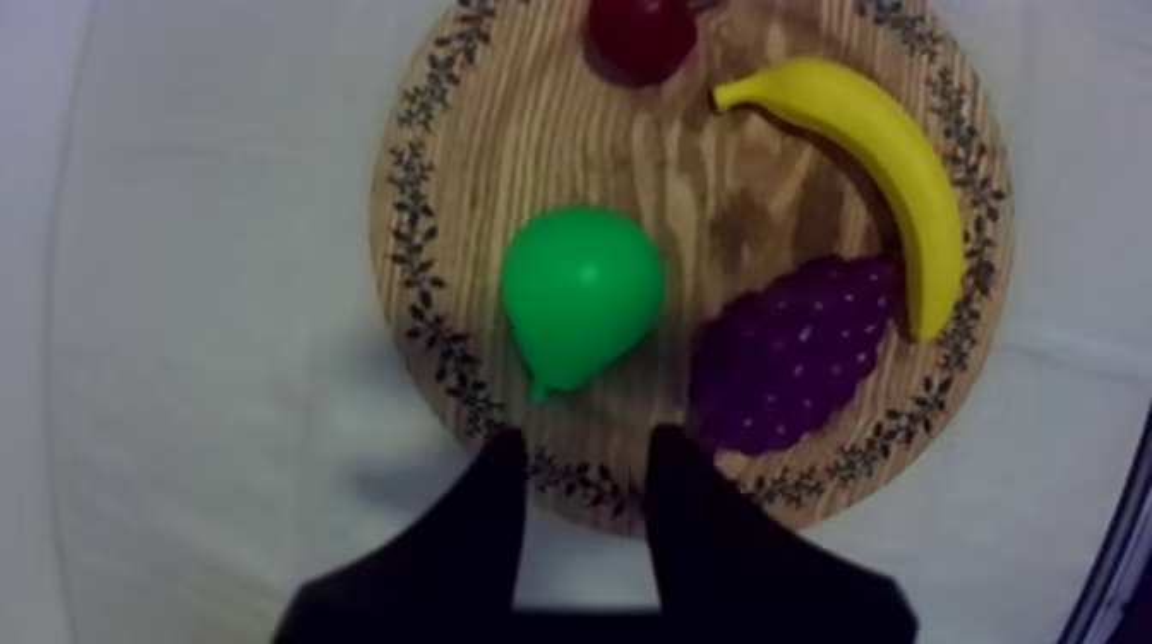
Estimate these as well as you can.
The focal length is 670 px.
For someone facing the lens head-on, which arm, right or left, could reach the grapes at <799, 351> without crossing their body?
left
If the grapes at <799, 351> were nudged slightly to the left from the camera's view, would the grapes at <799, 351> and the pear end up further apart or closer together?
closer together
